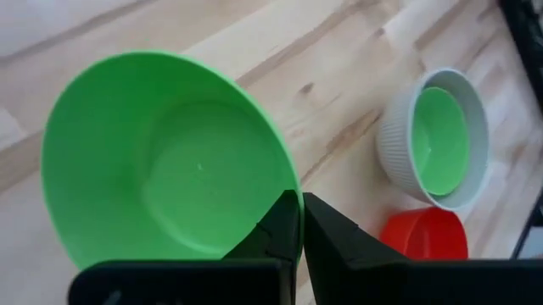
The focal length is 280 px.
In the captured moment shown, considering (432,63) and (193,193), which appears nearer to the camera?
(193,193)

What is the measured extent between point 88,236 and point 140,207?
0.026m

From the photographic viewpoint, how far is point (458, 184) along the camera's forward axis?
318mm

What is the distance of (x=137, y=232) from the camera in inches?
5.36

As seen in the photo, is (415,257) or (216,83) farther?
(415,257)

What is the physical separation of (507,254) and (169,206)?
570 millimetres

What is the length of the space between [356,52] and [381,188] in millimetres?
190

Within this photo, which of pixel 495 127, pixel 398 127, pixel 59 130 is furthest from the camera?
pixel 495 127

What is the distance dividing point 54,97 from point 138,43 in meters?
0.079

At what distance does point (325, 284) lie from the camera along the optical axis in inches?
2.84

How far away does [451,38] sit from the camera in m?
0.473

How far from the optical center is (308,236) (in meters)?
0.089

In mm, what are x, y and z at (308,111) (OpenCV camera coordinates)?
(40, -52, 323)

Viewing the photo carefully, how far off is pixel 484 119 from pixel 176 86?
34.8 cm

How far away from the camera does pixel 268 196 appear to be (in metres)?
0.135

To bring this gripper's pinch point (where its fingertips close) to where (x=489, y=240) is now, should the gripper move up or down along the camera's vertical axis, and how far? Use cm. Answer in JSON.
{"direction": "down", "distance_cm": 11.9}

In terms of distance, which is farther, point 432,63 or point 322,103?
point 432,63

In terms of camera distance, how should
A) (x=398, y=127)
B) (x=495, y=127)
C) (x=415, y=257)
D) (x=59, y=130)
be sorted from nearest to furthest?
(x=59, y=130) < (x=398, y=127) < (x=415, y=257) < (x=495, y=127)

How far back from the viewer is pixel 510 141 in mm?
532

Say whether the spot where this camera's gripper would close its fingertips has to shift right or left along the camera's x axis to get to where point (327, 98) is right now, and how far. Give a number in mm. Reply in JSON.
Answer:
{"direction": "right", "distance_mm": 57}

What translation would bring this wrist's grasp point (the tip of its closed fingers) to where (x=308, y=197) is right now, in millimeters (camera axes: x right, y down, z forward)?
(2, -4, -11)

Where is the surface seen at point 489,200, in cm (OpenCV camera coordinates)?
(35.9, 7.5, 45.1)

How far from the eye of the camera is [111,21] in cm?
22.9

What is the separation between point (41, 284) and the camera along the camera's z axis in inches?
7.37

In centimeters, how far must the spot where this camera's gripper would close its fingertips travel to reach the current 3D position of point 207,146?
5.7

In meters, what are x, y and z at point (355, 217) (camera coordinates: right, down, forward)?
(0.100, 0.077, 0.339)

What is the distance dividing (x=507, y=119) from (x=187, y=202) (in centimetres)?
65.9
